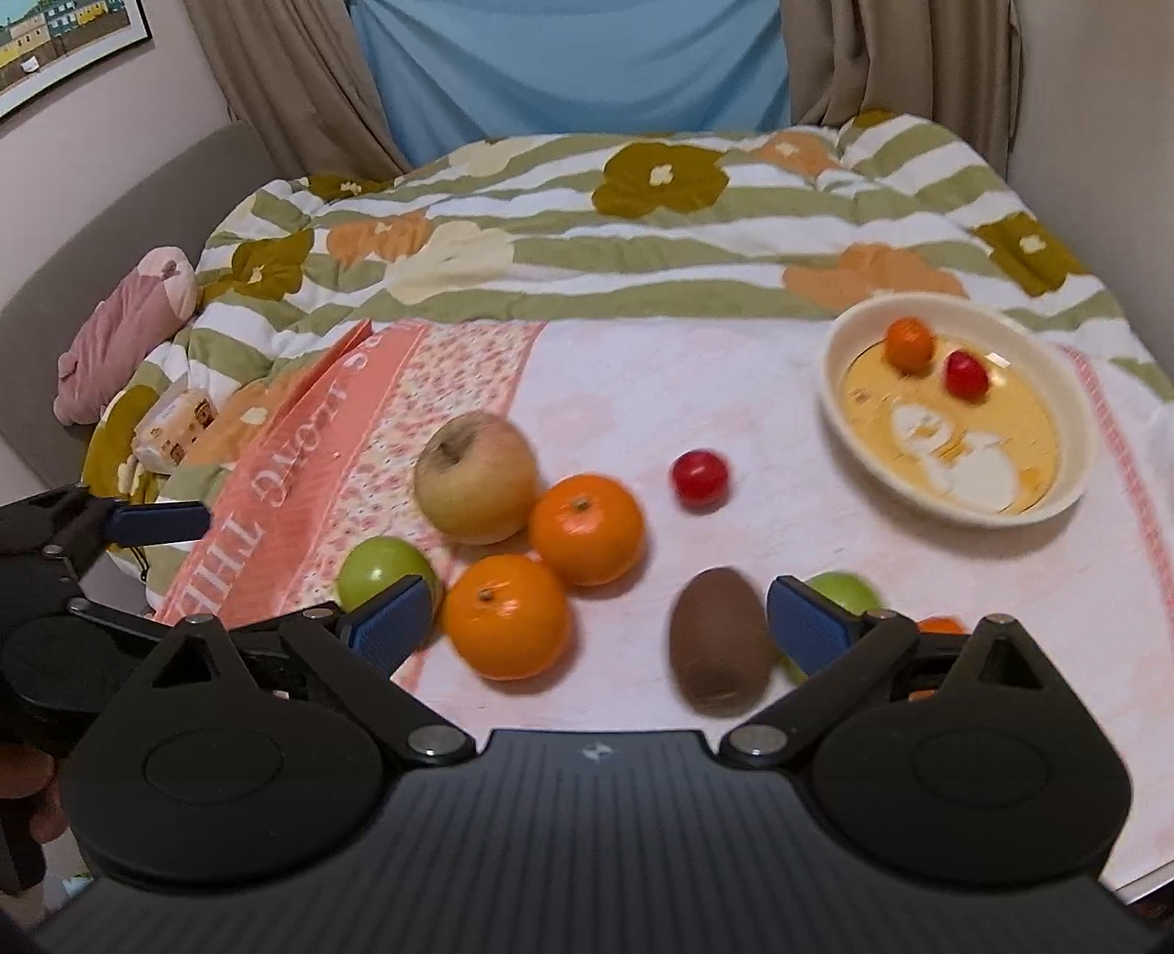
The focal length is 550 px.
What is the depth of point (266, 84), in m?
1.103
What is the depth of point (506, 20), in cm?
114.0
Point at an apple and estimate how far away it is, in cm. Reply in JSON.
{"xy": [475, 478], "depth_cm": 27.7}
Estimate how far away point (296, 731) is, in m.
0.052
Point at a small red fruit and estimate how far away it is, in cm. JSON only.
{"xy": [968, 382], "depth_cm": 30.1}
